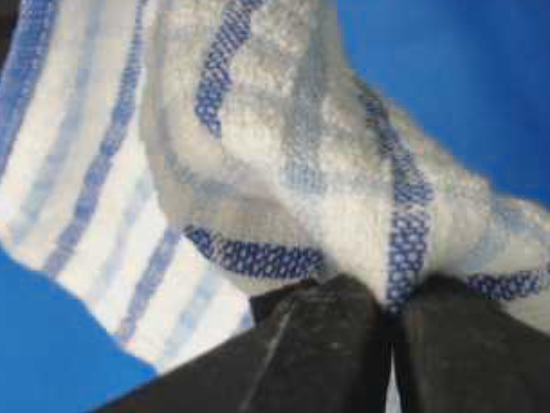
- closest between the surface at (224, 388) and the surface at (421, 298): The surface at (224, 388).
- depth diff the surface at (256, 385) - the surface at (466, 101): -538 millimetres.
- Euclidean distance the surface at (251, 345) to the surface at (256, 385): 12 millimetres.
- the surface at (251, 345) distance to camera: 112 millimetres.
